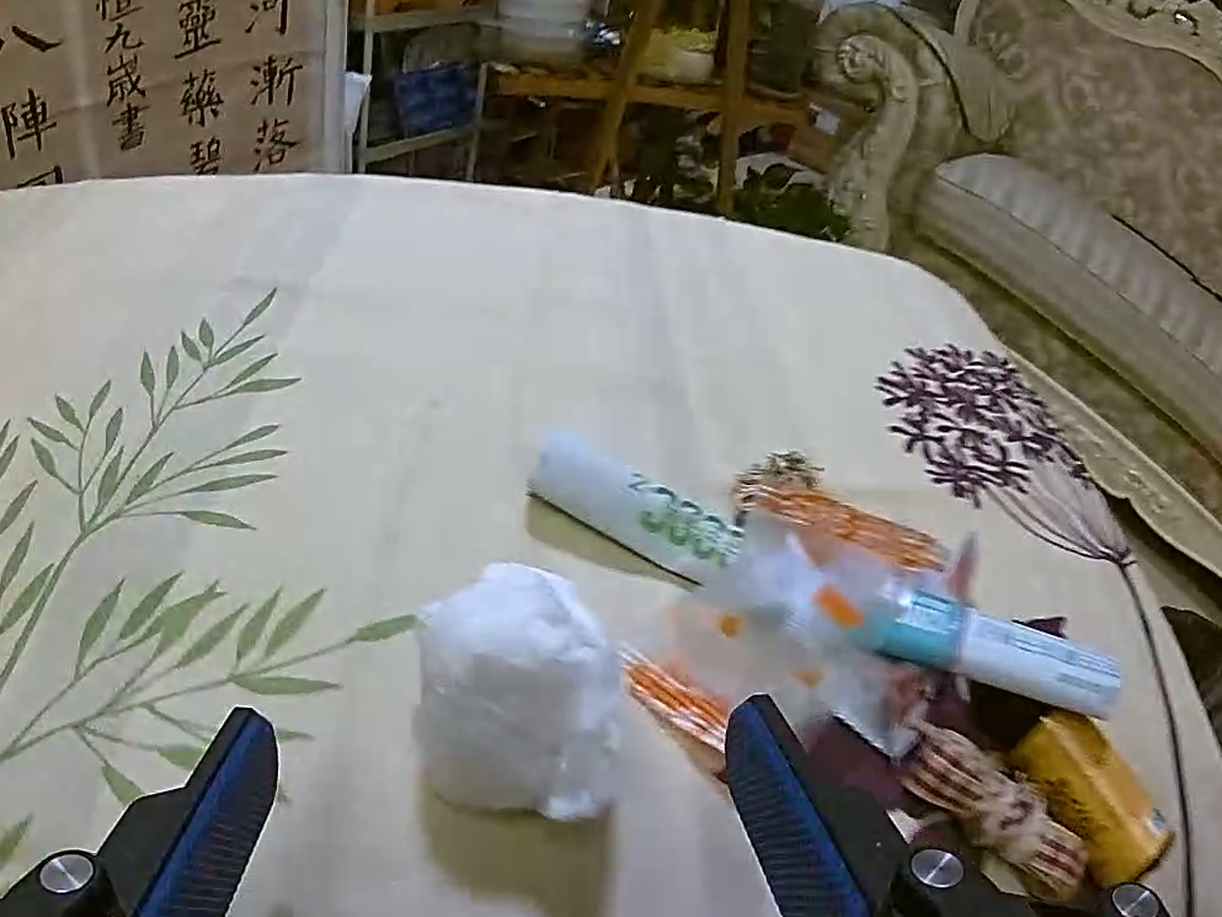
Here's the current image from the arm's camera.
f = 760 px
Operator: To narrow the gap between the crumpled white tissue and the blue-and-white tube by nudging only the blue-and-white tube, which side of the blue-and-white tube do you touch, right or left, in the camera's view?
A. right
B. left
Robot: A.
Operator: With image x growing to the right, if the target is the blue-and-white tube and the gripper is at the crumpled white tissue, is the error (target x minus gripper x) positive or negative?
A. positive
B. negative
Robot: A.
